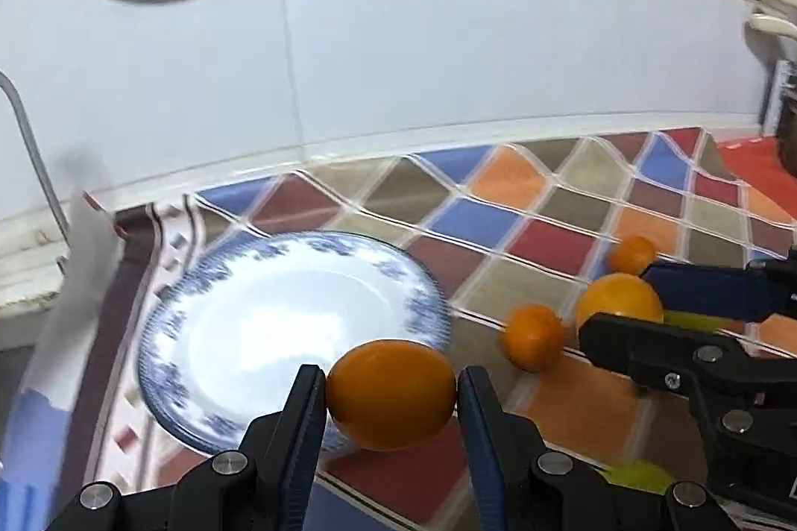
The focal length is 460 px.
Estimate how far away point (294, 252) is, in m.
0.376
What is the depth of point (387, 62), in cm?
40.5
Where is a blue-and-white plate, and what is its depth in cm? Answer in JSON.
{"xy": [262, 308], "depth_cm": 33.2}
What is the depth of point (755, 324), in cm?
28.2
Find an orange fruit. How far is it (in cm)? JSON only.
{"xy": [390, 392], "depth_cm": 11.3}
